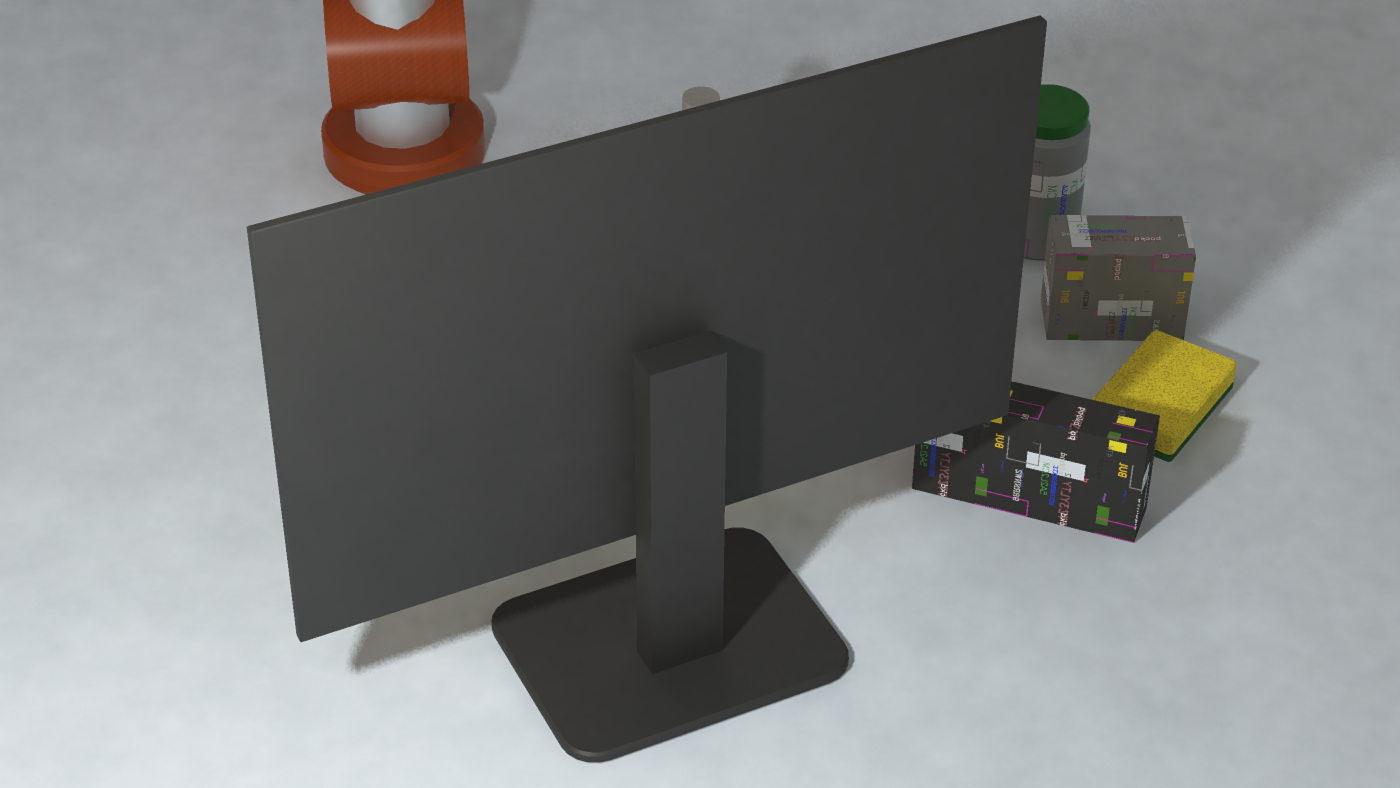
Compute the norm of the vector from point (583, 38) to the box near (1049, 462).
2.5 feet

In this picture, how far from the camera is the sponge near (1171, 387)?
7.1 feet

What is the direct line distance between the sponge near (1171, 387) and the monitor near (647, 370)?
1.8 feet

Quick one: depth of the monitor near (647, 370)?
5.8 feet

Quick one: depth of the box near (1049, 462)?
6.7 feet

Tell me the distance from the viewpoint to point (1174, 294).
7.3 feet

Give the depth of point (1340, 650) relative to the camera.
6.5 feet

